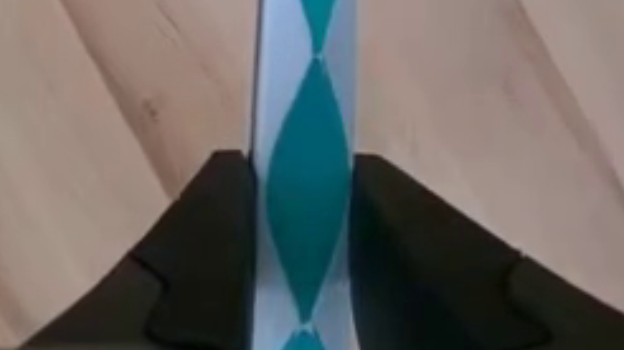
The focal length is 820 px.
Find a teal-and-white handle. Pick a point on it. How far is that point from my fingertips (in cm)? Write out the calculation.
Where the fingertips would meet: at (303, 199), depth ≈ 11.0 cm
Teal-and-white handle: at (303, 138), depth ≈ 9.6 cm
Forward = object depth - fingertip depth = 9.6 - 11.0 = -1.4 cm
Right of the fingertips ≈ -0.1 cm
Down from the fingertips ≈ -0.9 cm
Straight-line distance = √(forward² + right² + down²) = √((-1.4)² + (-0.1)² + (-0.9)²) = 1.7 cm
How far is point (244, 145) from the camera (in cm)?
28.7
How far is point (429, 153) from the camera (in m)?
0.279
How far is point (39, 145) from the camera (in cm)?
29.7
